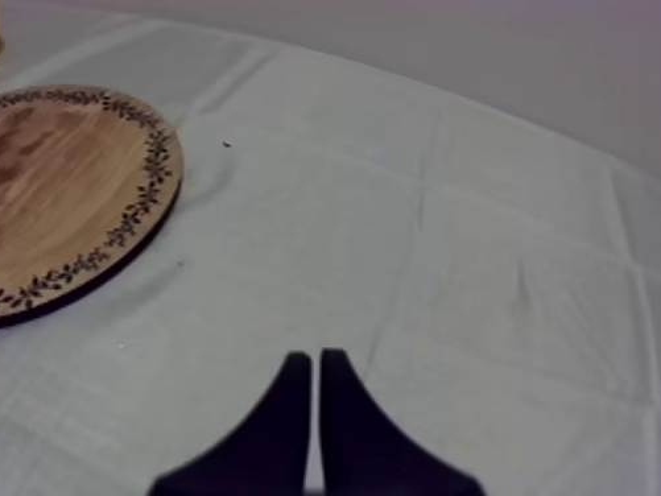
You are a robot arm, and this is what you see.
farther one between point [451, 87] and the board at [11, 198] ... point [451, 87]
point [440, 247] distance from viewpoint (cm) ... 39.1
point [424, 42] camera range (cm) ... 56.2
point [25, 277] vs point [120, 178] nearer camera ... point [25, 277]
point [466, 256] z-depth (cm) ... 38.9
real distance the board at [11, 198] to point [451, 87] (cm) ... 48.8
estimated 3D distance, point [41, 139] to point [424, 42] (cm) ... 42.6
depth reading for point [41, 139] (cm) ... 37.6
